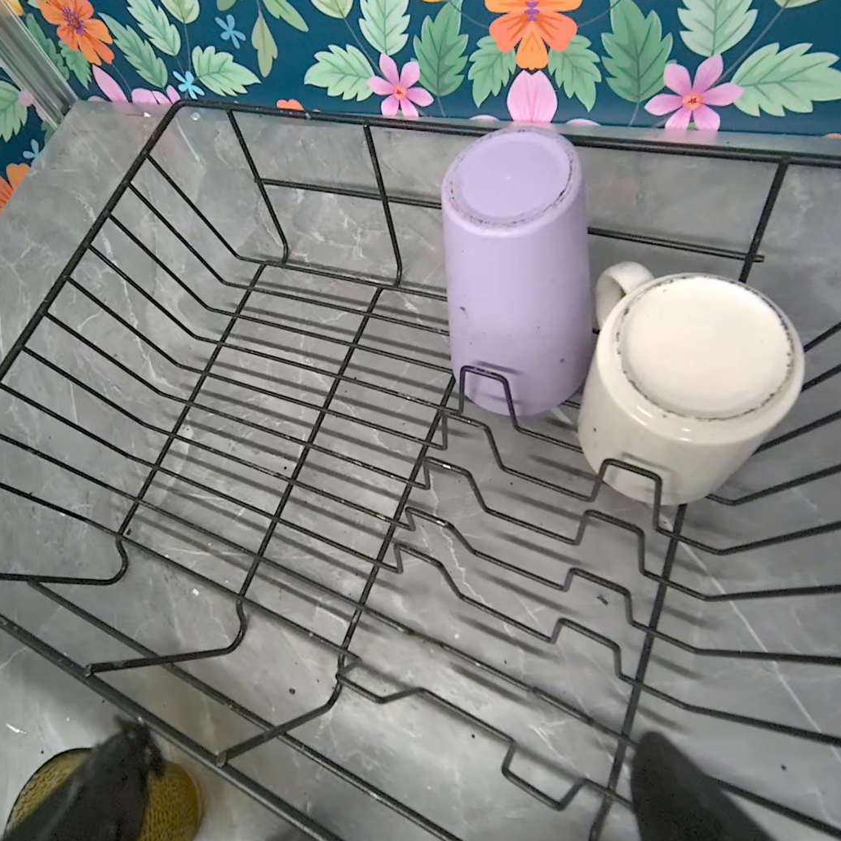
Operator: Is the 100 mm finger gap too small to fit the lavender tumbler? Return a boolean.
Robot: False
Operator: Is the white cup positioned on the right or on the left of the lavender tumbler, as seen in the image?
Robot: Right.
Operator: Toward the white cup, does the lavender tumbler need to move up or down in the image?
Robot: Down.
